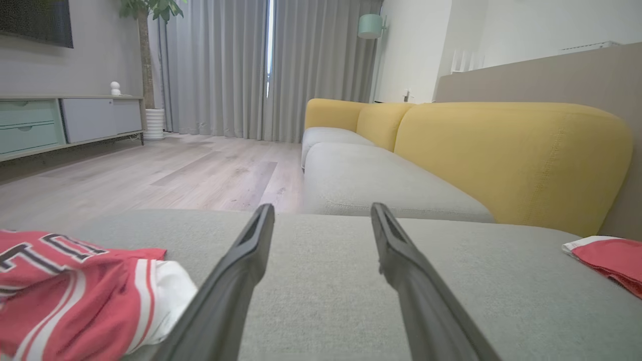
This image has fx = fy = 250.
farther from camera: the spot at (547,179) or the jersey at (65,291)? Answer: The spot at (547,179).
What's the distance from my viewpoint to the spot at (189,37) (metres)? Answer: 3.200 m.
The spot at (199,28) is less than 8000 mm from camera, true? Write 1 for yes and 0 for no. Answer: 1
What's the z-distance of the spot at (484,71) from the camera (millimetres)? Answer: 1321 mm.
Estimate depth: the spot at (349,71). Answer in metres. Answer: 3.484 m.
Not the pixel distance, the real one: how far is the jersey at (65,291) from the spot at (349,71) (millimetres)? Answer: 3808 mm.
